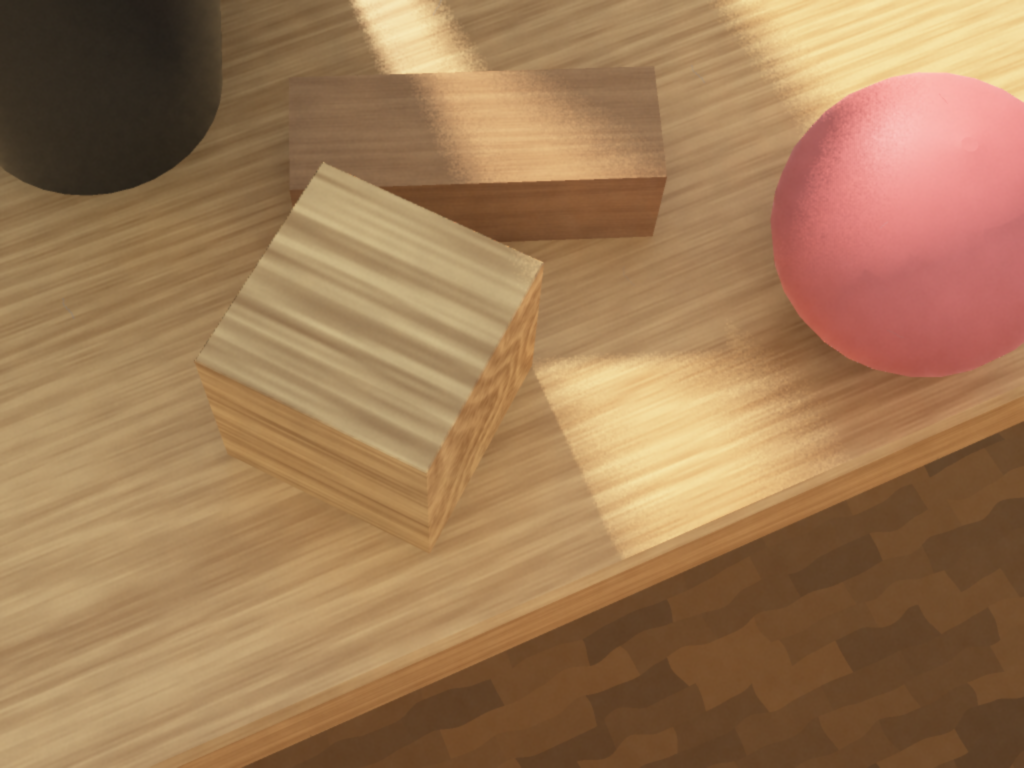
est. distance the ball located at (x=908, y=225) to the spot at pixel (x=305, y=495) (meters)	0.14
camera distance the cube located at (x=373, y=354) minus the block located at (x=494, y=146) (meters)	-0.05
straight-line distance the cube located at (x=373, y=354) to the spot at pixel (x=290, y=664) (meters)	0.07
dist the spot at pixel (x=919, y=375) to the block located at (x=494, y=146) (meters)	0.11
